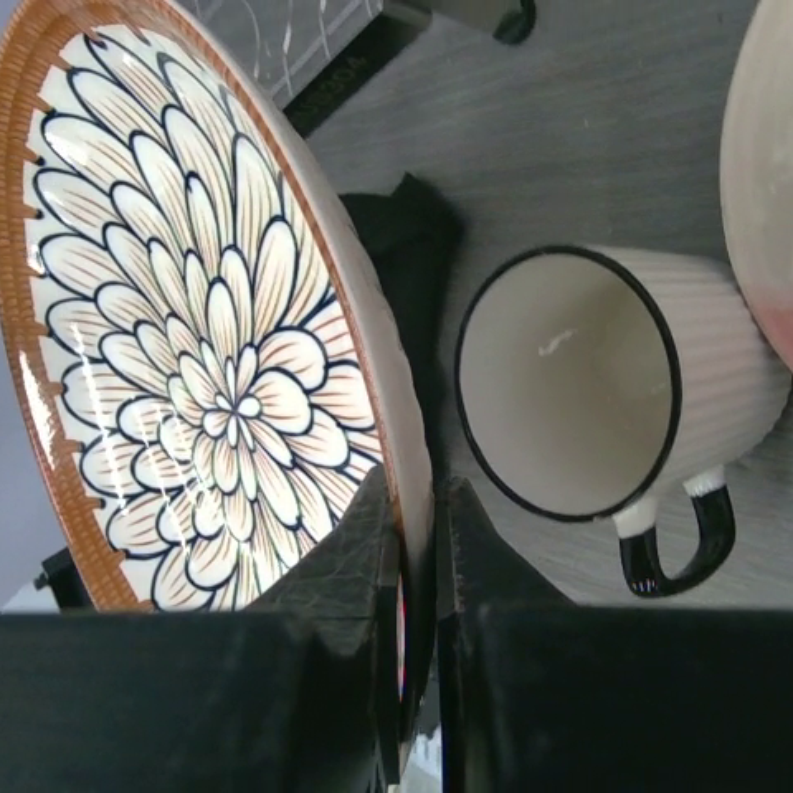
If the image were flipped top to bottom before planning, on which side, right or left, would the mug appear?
right
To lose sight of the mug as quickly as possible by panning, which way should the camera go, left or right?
left
